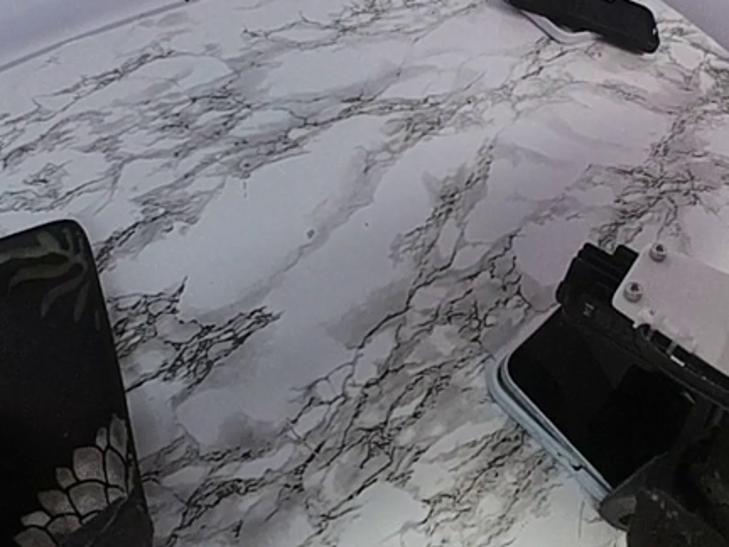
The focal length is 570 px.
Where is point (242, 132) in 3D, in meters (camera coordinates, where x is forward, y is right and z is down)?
(0.372, -0.083, -0.095)

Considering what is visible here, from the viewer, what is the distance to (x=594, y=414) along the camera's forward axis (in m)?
0.26

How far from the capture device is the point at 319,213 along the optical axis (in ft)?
1.12

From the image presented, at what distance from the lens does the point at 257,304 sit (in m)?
0.30

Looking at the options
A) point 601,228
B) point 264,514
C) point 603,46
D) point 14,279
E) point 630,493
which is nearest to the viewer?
point 630,493

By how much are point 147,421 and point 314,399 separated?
85 mm

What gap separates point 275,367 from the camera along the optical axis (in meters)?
0.29

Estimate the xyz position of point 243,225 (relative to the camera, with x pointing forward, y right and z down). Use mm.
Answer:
(331, -71, -28)

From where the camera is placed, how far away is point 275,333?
29.6cm

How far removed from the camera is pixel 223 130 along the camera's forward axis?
37.2 centimetres

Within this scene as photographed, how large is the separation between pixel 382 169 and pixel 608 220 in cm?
15.5

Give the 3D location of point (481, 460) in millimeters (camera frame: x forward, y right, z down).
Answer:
(267, 57, 92)

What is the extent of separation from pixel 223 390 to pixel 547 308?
0.18m

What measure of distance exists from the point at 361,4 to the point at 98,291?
346 mm

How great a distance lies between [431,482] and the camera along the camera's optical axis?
0.852ft

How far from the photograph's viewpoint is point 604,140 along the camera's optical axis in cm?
39.7

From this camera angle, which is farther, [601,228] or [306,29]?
[306,29]

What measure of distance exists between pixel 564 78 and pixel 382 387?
310 millimetres

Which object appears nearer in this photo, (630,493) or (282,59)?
(630,493)

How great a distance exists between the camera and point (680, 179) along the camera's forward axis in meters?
0.38

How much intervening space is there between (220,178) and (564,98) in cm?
27.3

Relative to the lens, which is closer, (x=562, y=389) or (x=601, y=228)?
(x=562, y=389)

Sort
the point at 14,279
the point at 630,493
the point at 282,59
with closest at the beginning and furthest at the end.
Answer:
the point at 630,493 → the point at 14,279 → the point at 282,59
